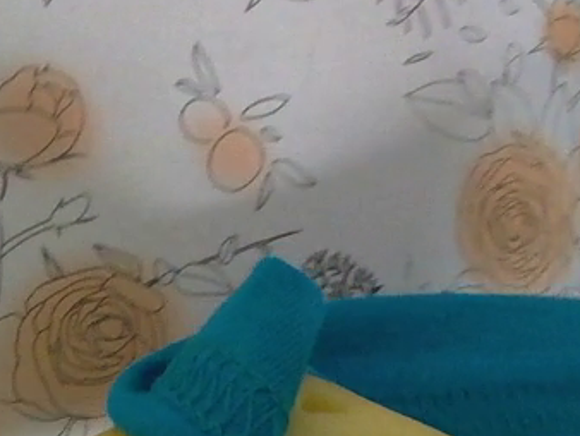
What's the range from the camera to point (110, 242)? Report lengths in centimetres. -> It's 12 cm away.
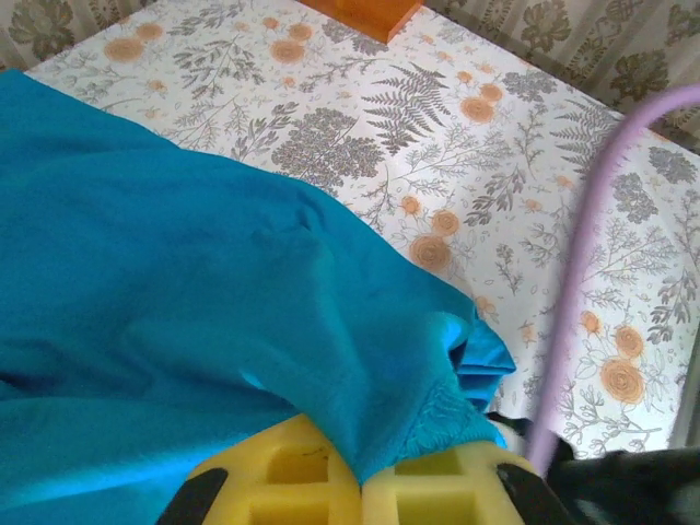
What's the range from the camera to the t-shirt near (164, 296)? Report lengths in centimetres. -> It's 31 cm away.
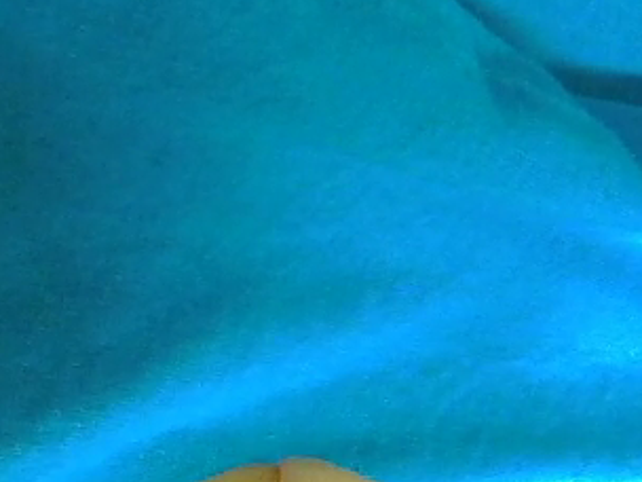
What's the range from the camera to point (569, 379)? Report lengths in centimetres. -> It's 16 cm away.
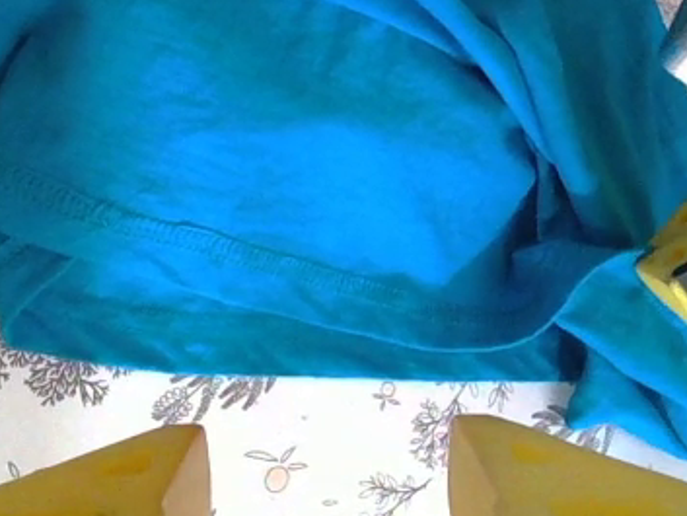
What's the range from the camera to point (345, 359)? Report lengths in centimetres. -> It's 27 cm away.
